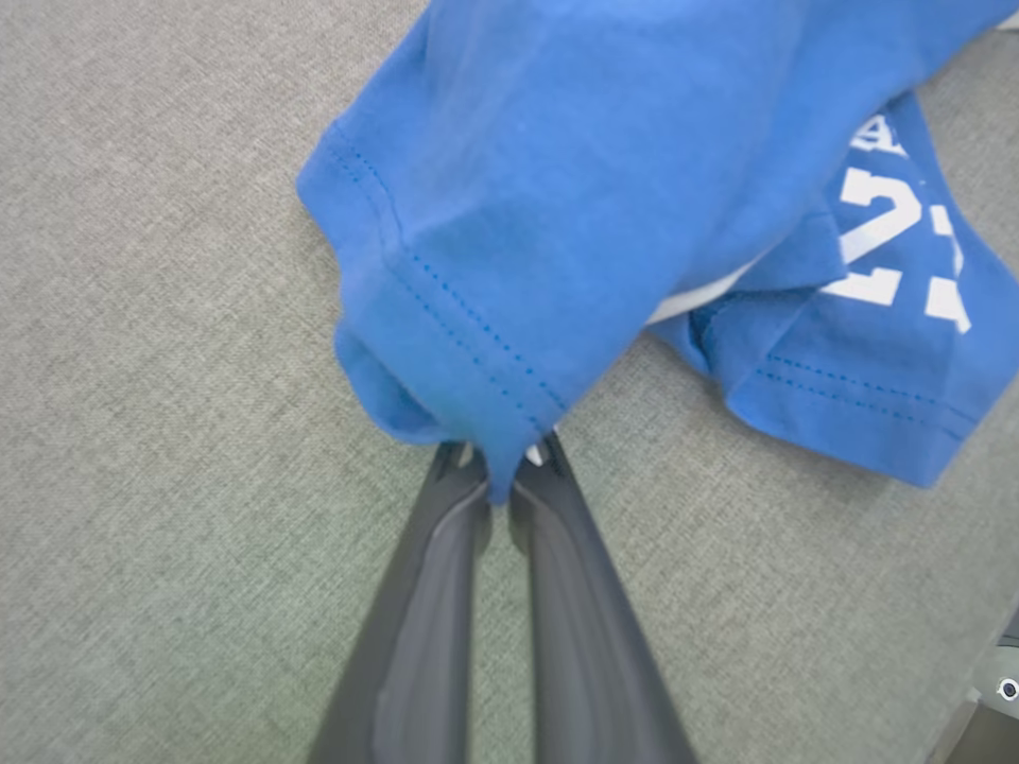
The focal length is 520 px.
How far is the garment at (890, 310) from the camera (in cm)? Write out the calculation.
Actual span: about 6.8 cm
Edges: (766, 432), (972, 231)
Apparent span = sqrt((972 - 766)^2 + (432 - 231)^2) = 288 px
Depth = focal length * actual span / apparent span = 520 * 6.8 / 288 = 12.3 cm
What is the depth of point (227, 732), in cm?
11.3
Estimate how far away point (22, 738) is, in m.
0.112
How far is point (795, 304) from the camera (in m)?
0.114
